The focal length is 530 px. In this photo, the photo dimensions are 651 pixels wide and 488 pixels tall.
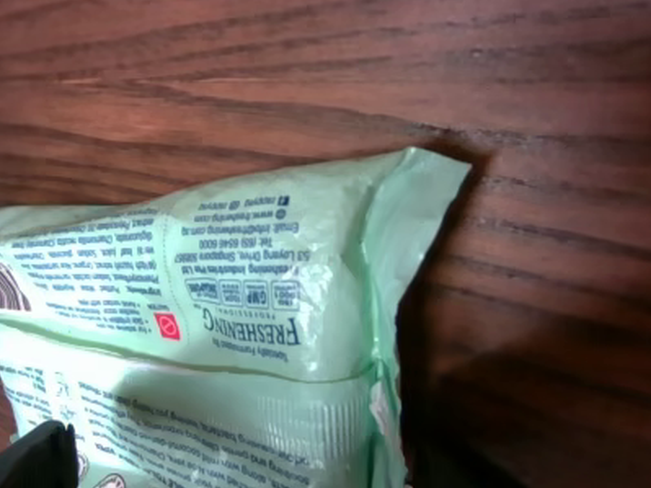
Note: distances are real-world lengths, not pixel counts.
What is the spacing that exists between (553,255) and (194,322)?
0.058 metres

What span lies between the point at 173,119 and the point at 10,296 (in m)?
0.058

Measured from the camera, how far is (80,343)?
0.109m

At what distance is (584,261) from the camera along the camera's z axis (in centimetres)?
8.4

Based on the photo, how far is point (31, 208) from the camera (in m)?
0.121

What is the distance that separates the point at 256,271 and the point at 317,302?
1.1 centimetres

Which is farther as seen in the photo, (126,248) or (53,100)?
(53,100)

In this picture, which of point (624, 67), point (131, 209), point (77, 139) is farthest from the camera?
point (77, 139)

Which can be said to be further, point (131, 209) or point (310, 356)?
point (131, 209)

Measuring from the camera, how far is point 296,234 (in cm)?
7.6

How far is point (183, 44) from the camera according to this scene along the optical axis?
0.334ft

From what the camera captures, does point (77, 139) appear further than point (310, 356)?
Yes

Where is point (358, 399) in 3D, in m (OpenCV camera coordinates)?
(0.005, 0.024, 0.081)

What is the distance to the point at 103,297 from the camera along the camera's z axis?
10.0 cm

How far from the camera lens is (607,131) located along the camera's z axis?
7.9cm

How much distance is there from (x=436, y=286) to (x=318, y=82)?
40 mm

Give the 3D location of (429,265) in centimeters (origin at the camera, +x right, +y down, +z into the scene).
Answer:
(1.7, 0.4, 9.3)

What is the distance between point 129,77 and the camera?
0.357 feet

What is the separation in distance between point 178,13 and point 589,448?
105 millimetres

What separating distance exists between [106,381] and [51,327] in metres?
0.020

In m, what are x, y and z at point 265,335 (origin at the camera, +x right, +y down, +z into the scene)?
(-0.010, 0.014, 0.082)

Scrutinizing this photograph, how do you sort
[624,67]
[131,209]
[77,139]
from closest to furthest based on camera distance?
[624,67]
[131,209]
[77,139]

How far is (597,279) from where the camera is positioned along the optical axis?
0.275 ft
